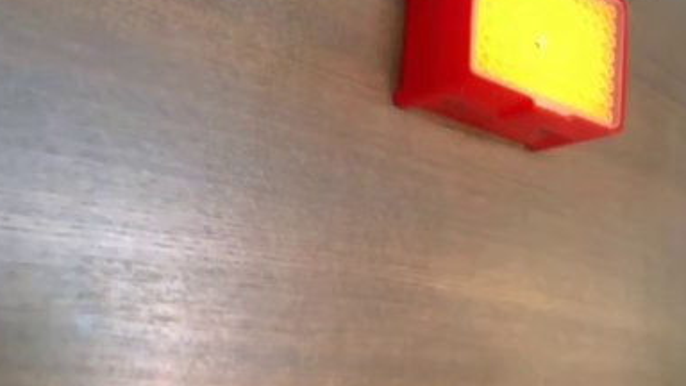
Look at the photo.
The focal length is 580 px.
The tip box seen at (x=518, y=45): less than 46 centimetres from camera? True or false?
Answer: True
Between the tip box seen at (x=518, y=45) and the spot at (x=333, y=161), how far is it in cm? Answer in a sentence.
Answer: The 3D distance between the spot at (x=333, y=161) and the tip box seen at (x=518, y=45) comes to 11.3 centimetres.
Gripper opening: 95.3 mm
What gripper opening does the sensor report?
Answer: The gripper opening is 95.3 mm.
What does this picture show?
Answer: A red box with a yellow, dotted top sits near the upper right of a mostly bare brownish-grey wood-grain surface.
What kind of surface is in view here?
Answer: It is a brownish-grey surface with a wood-like grain.
